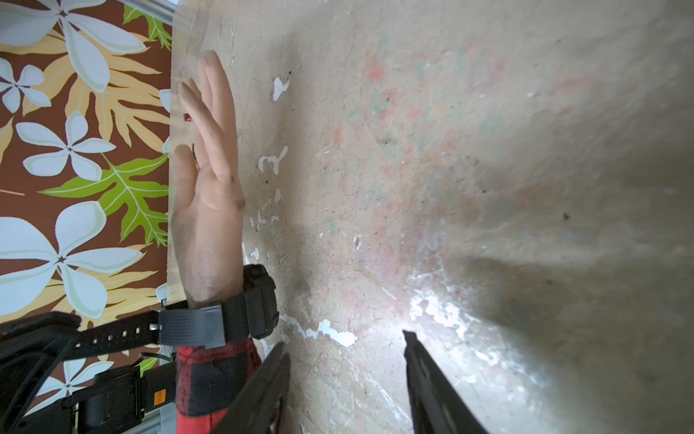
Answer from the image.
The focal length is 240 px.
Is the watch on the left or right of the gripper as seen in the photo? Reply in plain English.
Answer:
The side of the gripper that the watch is on is the left.
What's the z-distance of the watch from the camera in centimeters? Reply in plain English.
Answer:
The watch is at a depth of 17.2 cm.
